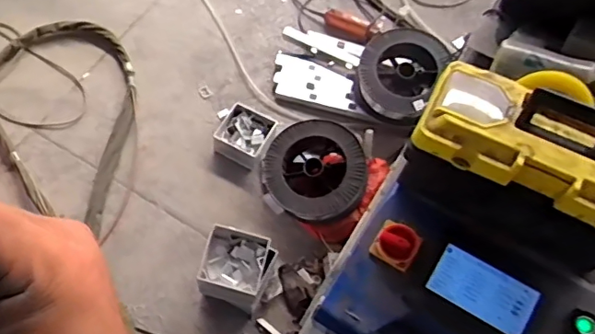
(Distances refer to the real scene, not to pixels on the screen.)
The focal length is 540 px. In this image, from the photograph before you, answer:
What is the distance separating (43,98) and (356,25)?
116.4 centimetres

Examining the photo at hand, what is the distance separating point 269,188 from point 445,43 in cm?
83.2

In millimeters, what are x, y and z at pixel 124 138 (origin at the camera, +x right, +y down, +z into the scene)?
(-575, -96, 1738)

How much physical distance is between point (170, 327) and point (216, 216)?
36.3cm

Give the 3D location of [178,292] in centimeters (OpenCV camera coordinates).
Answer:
(-33.8, 35.5, 148.0)

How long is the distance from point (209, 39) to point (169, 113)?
13.39 inches

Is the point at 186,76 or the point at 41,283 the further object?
the point at 186,76

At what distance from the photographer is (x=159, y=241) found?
1479mm

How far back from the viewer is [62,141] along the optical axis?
1709 mm

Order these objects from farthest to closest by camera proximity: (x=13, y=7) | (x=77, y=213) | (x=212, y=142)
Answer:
(x=13, y=7), (x=212, y=142), (x=77, y=213)

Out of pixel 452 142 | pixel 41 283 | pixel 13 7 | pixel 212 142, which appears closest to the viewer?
pixel 41 283

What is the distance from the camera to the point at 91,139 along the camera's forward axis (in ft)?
5.645

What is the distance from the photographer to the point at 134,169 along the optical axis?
1.679 meters

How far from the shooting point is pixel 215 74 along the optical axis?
190.5 cm

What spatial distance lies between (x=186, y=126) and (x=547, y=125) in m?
1.170

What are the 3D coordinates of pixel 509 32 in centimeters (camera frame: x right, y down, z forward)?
(40.5, -25.9, 113.0)

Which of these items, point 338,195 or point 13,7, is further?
point 13,7

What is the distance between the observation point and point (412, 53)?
1901mm

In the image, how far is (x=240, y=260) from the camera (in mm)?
1389

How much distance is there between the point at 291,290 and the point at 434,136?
2.723 feet

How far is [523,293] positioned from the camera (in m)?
0.915

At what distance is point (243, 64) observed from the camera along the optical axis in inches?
75.06
